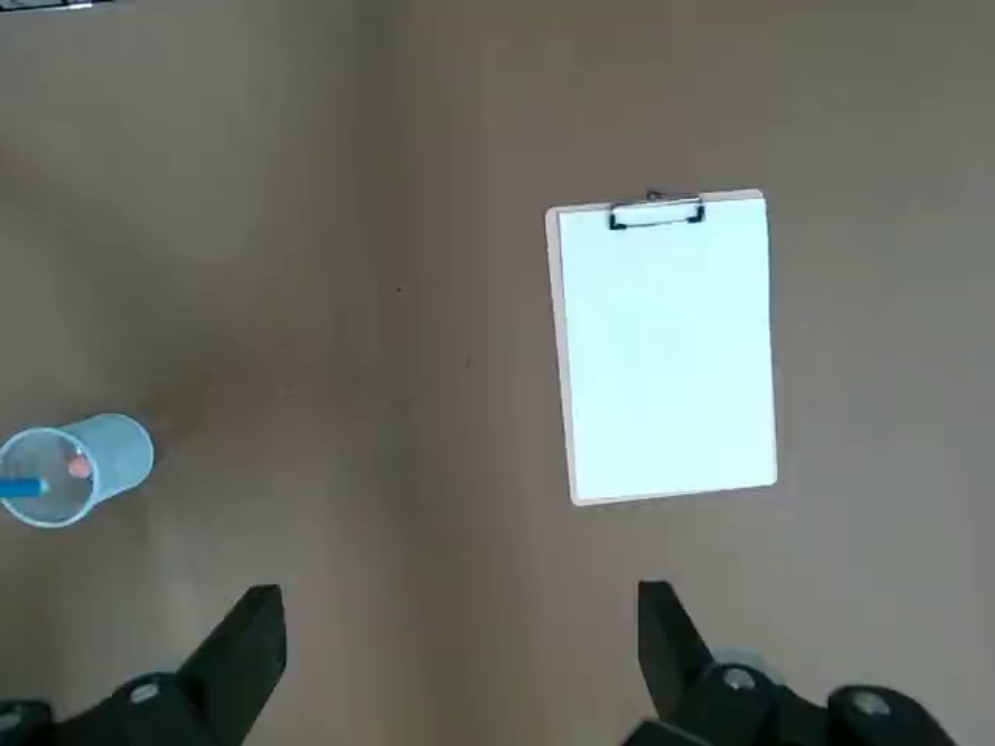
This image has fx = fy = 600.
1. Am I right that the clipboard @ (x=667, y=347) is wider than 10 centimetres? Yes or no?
Yes
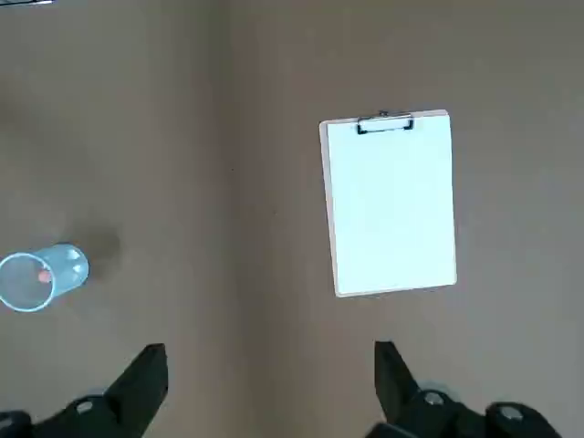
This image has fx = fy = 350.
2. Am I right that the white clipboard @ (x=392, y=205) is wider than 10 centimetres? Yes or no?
Yes
